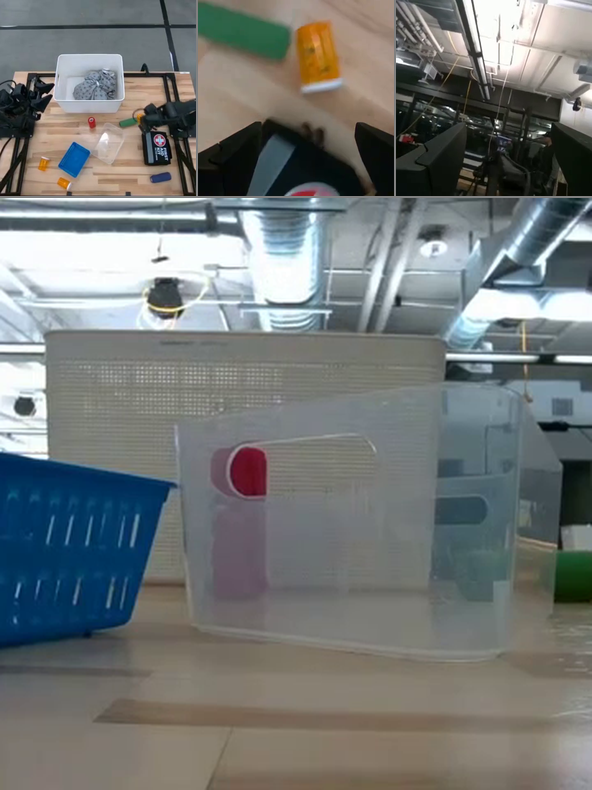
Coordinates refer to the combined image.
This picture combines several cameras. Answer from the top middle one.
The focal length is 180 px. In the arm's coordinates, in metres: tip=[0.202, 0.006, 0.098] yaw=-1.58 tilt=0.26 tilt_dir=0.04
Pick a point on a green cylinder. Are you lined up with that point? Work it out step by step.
Green cylinder: at (238, 30)
Going straight down, the gripper lands at: (302, 104)
Error right in the image ~ -0.066 m
Error up in the image ~ 0.079 m
Image right, in the arm's axes = (cos(yaw), sin(yaw)) = (cos(-1.58), sin(-1.58)) = (-0.009, -1.000)
Image up, in the arm's axes = (-sin(yaw), cos(yaw)) = (1.000, -0.009)
Move = error right * image right + error up * image up = -0.066 * (-0.009, -1.000) + 0.079 * (1.000, -0.009) = (0.080, 0.065) m
New position = tip + move = (0.202, 0.006) + (0.080, 0.065) = (0.282, 0.071) m
Length of the move = sqrt(0.080**2 + 0.065**2) = 0.103 m
Lined up (within 0.02 m)? 0.103 >= 0.02, so no
